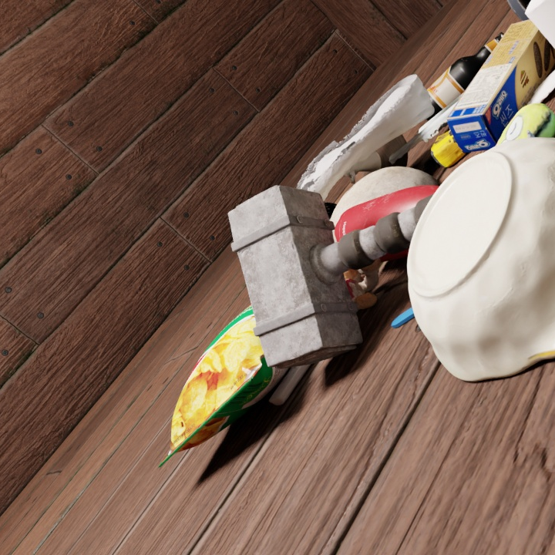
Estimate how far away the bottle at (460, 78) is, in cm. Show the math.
Edges: (432, 101), (503, 34)
True size ~ 16.3 cm
Apparent size = sqrt((503 - 432)**2 + (101 - 34)**2) = 98 px
Focal length ~ 710 px
Depth = focal length * true size / apparent size = 710 * 16.3 / 98 = 118.1 cm
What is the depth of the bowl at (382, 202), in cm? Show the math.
Edges: (331, 220), (429, 174)
True size ~ 14.6 cm
Apparent size = sqrt((429 - 331)**2 + (220 - 174)**2) = 108 px
Depth = focal length * true size / apparent size = 710 * 14.6 / 108 = 96.0 cm
